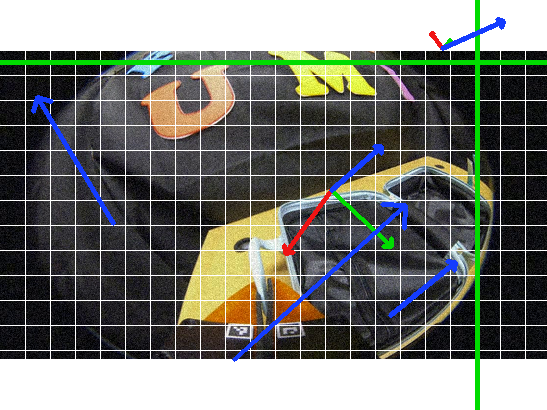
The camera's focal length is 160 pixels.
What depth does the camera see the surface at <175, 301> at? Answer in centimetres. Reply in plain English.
About 34.3 centimetres from the camera.

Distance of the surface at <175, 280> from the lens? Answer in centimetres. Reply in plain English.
Roughly 37.2 centimetres from the viewpoint.

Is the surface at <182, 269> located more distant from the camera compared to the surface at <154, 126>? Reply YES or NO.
YES

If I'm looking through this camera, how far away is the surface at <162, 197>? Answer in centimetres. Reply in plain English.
Its depth is about 37.5 centimetres.

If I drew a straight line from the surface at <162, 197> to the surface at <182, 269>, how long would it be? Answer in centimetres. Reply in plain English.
My estimate is 30.7 centimetres.

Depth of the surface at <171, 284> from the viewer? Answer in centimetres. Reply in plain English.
It's about 35.9 centimetres away.

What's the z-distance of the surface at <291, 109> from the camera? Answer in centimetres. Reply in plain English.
34.4 centimetres.

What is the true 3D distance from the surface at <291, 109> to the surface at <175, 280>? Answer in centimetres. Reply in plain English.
The distance is about 67.2 centimetres.

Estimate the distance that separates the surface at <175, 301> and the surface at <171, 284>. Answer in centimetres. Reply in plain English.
Roughly 7.6 centimetres.

